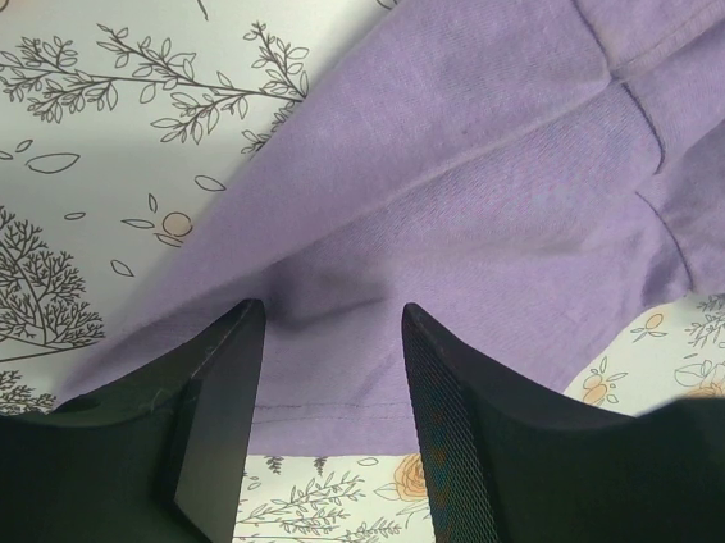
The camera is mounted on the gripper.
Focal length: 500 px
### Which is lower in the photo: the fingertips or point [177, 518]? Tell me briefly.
Point [177, 518] is lower in the photo.

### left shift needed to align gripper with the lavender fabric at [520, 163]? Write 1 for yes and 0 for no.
0

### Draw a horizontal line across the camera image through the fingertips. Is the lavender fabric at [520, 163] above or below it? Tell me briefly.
The lavender fabric at [520, 163] appears above the fingertips in the camera image.

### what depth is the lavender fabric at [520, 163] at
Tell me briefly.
Maybe 13.9 centimetres.

